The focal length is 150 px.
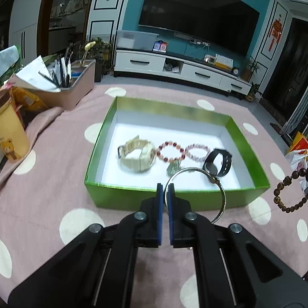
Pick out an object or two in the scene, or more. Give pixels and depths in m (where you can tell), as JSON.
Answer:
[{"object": "green box", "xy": [107, 190], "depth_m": 0.152}, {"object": "yellow bear bottle", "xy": [8, 133]}, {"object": "silver bangle", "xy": [221, 190]}, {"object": "green pendant", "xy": [174, 167], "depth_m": 0.257}, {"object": "red bead bracelet", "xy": [172, 152]}, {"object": "cream watch", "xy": [138, 154]}]

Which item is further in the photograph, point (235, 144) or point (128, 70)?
point (128, 70)

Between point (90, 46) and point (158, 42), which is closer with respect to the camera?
point (90, 46)

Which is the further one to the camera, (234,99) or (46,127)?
(234,99)

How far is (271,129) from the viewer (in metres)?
1.539

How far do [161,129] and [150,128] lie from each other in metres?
0.025

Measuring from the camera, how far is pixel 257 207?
9.21 inches

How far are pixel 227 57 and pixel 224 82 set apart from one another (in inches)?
18.88

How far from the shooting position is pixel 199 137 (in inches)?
13.60

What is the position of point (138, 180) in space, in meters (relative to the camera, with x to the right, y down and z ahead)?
(-0.026, 0.044, 0.241)

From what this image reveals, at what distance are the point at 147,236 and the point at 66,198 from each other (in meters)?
0.188

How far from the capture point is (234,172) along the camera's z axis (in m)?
0.286

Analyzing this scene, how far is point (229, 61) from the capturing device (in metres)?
1.693

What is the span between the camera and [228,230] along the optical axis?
6.3 cm

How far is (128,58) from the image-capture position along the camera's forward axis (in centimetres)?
143.2

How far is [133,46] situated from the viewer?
1361 mm

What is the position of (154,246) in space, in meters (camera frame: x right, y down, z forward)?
(-0.001, 0.050, 0.067)

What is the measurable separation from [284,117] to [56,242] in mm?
2975
